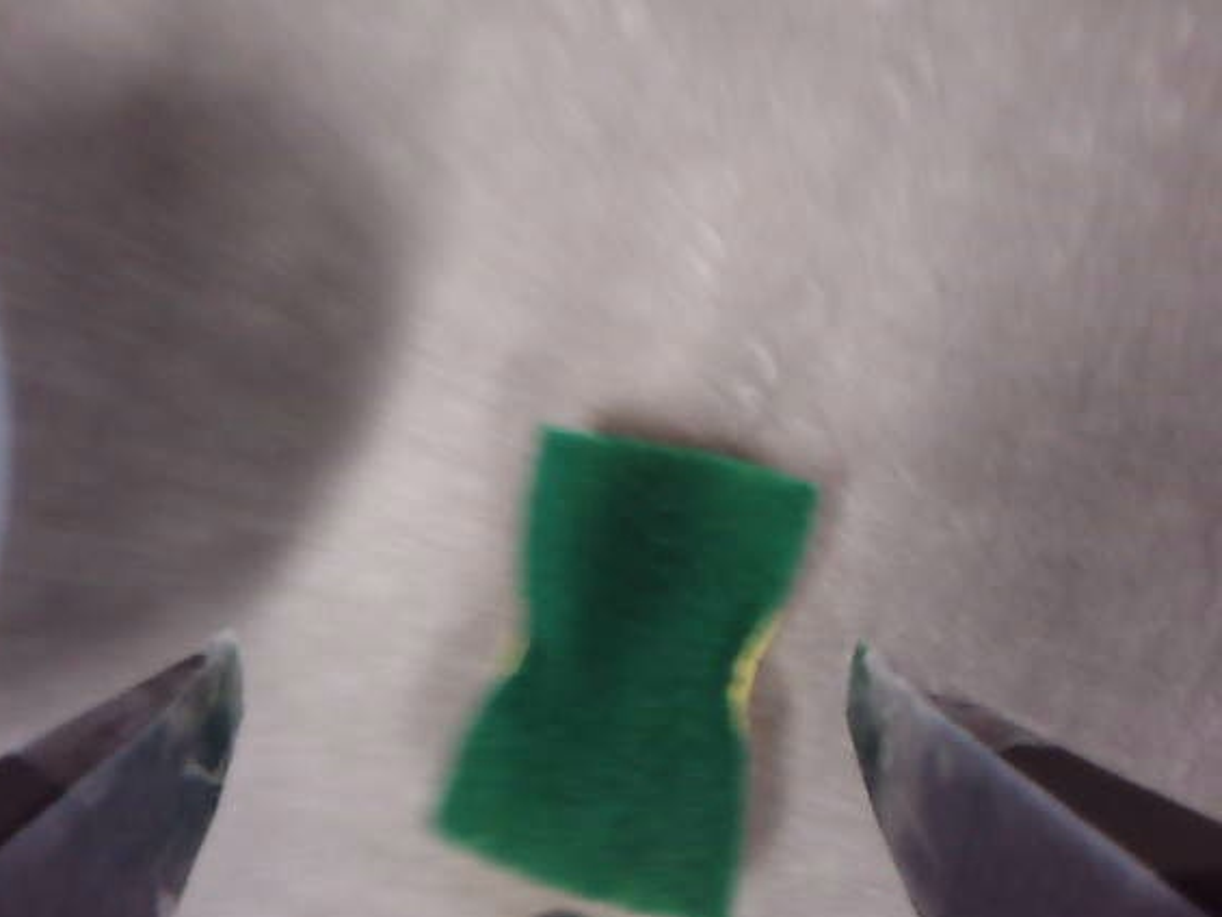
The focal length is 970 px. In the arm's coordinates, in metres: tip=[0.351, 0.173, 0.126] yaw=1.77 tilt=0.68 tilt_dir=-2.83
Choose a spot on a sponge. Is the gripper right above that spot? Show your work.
Sponge: pixel (600, 773)
Going straight down, the gripper lands at: (576, 711)
Offset right in the image ≈ 0.005 m
Offset up in the image ≈ -0.013 m
Image right, in the arm's axes = (cos(yaw), sin(yaw)) = (cos(1.77), sin(1.77)) = (-0.198, 0.980)
Image up, in the arm's axes = (-sin(yaw), cos(yaw)) = (-0.980, -0.198)
Move = offset right * image right + offset up * image up = 0.005 * (-0.198, 0.980) + (-0.013) * (-0.980, -0.198) = (0.012, 0.007) m
New position = tip + move = (0.351, 0.173) + (0.012, 0.007) = (0.363, 0.180) m
Length of the move = sqrt(0.012^2 + 0.007^2) = 0.014 m
Lined up (within 0.02 m)? 0.014 < 0.02, so yes
